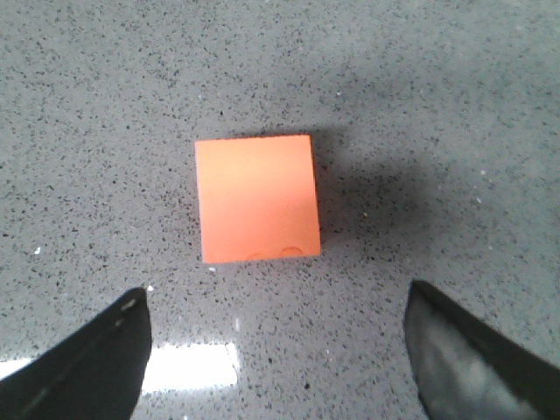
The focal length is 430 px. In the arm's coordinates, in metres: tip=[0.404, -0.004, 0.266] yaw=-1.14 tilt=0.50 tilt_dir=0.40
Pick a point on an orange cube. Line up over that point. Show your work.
Orange cube: at (257, 197)
Going straight down, the gripper lands at: (282, 285)
Offset right in the image ≈ -0.012 m
Offset up in the image ≈ 0.047 m
Image right, in the arm's axes = (cos(yaw), sin(yaw)) = (cos(-1.14), sin(-1.14)) = (0.418, -0.909)
Image up, in the arm's axes = (-sin(yaw), cos(yaw)) = (0.909, 0.418)
Move = offset right · image right + offset up · image up = -0.012 · (0.418, -0.909) + 0.047 · (0.909, 0.418) = (0.038, 0.031) m
Goal = tip + move = (0.404, -0.004) + (0.038, 0.031) = (0.442, 0.027) m
Length of the move = √(0.038² + 0.031²) = 0.049 m
Lined up to begin with (within 0.02 m)? 0.049 ≥ 0.02, so no
